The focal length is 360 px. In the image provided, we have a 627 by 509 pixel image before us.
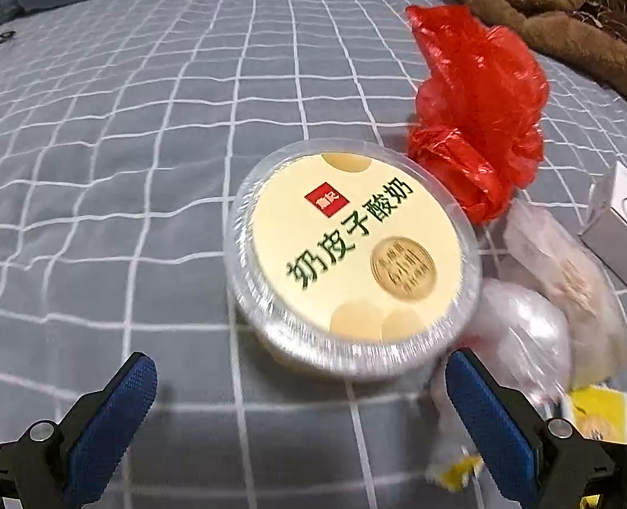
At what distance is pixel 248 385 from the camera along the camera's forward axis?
0.143 meters

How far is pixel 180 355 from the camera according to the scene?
0.145 meters

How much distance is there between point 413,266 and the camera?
0.112 meters

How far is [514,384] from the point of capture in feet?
0.371

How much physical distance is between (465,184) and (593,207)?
152 mm

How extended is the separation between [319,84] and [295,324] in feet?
0.773

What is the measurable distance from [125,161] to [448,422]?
0.237 meters

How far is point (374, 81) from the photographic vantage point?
0.934 ft

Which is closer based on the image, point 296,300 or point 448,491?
point 296,300

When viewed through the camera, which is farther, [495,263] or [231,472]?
[495,263]

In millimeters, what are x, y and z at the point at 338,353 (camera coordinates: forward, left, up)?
(98, -7, -28)

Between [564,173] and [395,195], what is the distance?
216 mm

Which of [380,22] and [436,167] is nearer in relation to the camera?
[436,167]

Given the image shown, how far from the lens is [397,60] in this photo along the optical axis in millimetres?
318

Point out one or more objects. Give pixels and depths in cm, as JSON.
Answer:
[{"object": "bed", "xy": [68, 202], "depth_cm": 18.8}]

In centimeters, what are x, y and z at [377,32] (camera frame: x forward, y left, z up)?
(36.6, -7.8, 26.4)

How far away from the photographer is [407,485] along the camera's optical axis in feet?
0.403

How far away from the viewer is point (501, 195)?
0.172 meters
